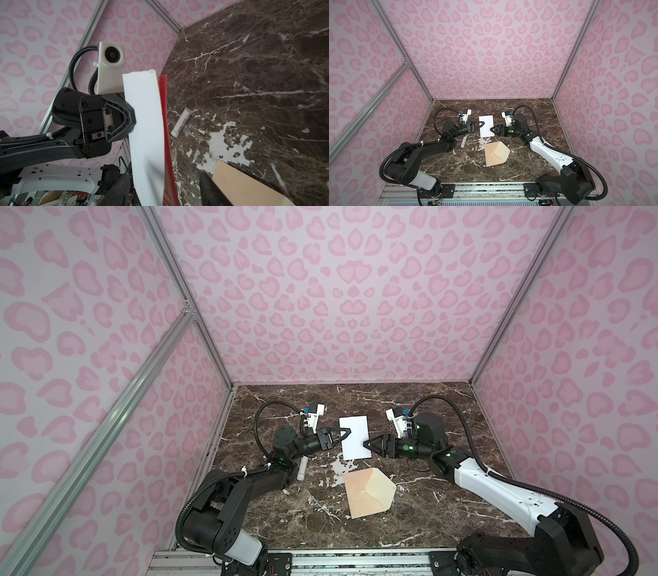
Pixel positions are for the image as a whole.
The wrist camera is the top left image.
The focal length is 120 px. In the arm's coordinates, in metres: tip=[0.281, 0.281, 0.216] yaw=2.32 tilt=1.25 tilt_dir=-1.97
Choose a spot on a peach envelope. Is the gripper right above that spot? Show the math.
Peach envelope: at (245, 187)
Spot straight below the gripper: (252, 177)
Error right in the image ≈ -0.016 m
Error up in the image ≈ -0.015 m
Image right, in the arm's axes = (cos(yaw), sin(yaw)) = (cos(2.32), sin(2.32)) = (-0.681, 0.732)
Image up, in the arm's axes = (-sin(yaw), cos(yaw)) = (-0.732, -0.681)
Move = error right × image right + error up × image up = -0.016 × (-0.681, 0.732) + (-0.015) × (-0.732, -0.681) = (0.022, -0.001) m
Goal = tip + move = (0.281, 0.281) + (0.022, -0.001) = (0.303, 0.280) m
Length of the move = √(0.022² + (-0.001)²) = 0.022 m
Lined up (within 0.02 m)? 0.022 ≥ 0.02, so no
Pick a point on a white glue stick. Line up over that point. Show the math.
White glue stick: at (181, 122)
Spot straight below the gripper: (252, 177)
Error right in the image ≈ -0.144 m
Error up in the image ≈ 0.146 m
Image right, in the arm's axes = (cos(yaw), sin(yaw)) = (cos(2.32), sin(2.32)) = (-0.681, 0.732)
Image up, in the arm's axes = (-sin(yaw), cos(yaw)) = (-0.732, -0.681)
Move = error right × image right + error up × image up = -0.144 × (-0.681, 0.732) + 0.146 × (-0.732, -0.681) = (-0.009, -0.205) m
Goal = tip + move = (0.281, 0.281) + (-0.009, -0.205) = (0.272, 0.076) m
Length of the move = √((-0.009)² + (-0.205)²) = 0.205 m
Already lined up (within 0.02 m)? 0.205 ≥ 0.02, so no
